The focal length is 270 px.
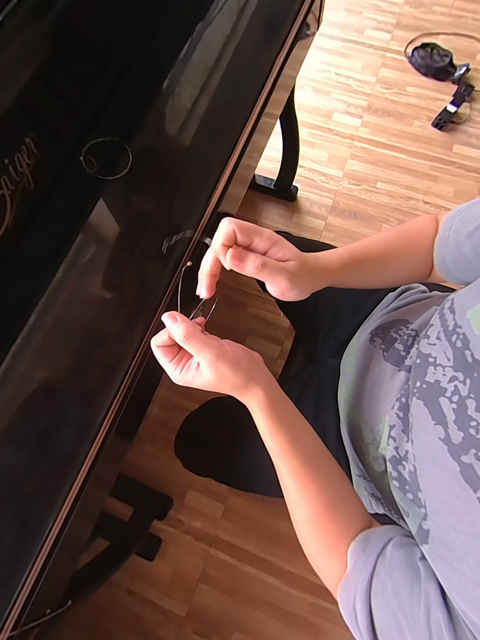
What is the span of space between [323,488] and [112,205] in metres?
1.345

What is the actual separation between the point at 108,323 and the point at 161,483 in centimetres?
101.2

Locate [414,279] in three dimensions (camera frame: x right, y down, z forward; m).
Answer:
(0.247, -0.059, 0.351)

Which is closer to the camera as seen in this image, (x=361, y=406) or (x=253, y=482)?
(x=361, y=406)

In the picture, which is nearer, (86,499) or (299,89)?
(86,499)

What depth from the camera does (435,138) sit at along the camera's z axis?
3.704 feet

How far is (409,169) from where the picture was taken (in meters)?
1.131

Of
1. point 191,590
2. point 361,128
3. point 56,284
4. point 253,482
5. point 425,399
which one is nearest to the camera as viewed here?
point 425,399

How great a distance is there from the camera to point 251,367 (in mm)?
260

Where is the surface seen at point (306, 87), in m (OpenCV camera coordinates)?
(0.340, -1.179, 1.233)

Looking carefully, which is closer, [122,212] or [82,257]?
[122,212]

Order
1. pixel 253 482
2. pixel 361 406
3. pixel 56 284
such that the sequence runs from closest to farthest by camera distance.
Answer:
pixel 361 406 → pixel 253 482 → pixel 56 284

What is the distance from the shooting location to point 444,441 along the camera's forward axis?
8.34 inches

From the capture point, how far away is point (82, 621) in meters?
1.027

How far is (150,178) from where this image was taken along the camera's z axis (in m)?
1.207

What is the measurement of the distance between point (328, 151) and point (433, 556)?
4.638 ft

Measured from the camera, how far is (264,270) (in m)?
0.220

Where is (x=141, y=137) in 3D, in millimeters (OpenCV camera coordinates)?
(-388, -737, 1043)

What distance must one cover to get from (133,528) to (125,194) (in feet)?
4.401

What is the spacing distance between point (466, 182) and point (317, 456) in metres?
1.484

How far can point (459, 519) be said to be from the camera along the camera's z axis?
18.7 cm

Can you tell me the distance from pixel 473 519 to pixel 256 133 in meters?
1.543

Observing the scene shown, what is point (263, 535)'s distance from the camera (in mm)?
1015
